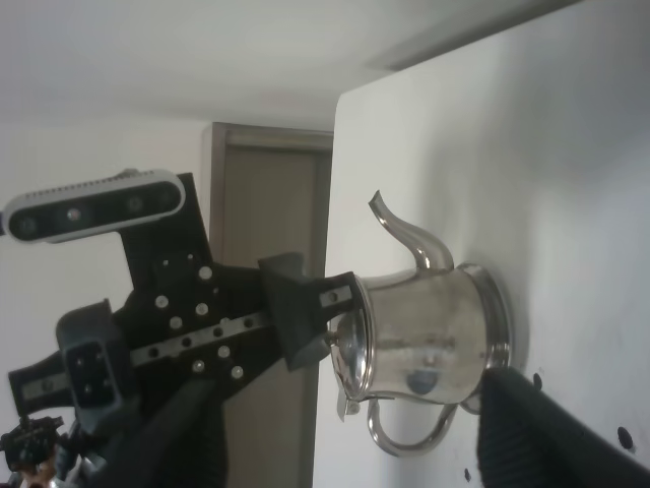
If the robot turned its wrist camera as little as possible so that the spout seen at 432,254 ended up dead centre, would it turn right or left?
right

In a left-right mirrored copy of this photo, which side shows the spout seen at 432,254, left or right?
left

